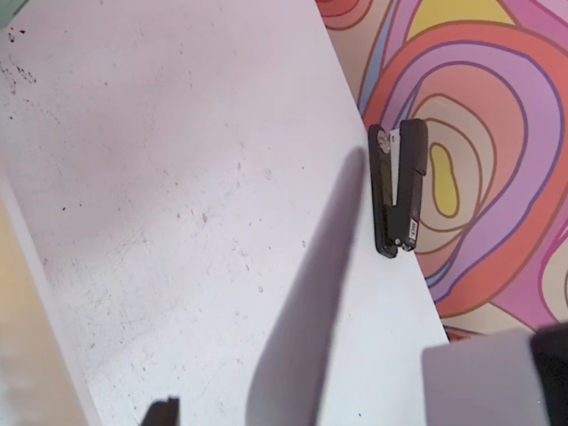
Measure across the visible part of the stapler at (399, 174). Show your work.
Actual size ≈ 14.3 cm
Opposite edges: (397, 126), (403, 248)
Size in the image = √((403 - 397)² + (248 - 126)²) = 122 px
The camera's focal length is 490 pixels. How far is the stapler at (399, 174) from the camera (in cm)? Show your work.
Depth = focal length × actual size / size in the image = 490 × 14.3 / 122 = 57.4 cm
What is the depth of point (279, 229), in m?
0.442
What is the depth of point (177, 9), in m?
0.423
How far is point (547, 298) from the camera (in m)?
0.601
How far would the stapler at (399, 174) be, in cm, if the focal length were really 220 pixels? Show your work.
Depth = focal length × actual size / size in the image = 220 × 14.3 / 122 = 25.8 cm
